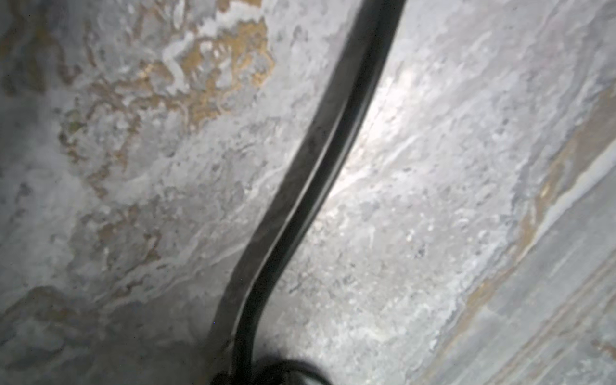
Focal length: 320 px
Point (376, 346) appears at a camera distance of 99 mm.
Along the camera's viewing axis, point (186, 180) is 69 mm out.
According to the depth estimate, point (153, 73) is 62 mm from the camera.
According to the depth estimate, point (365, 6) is 71 mm from the camera.
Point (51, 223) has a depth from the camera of 63 mm.
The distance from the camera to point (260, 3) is 64 mm.
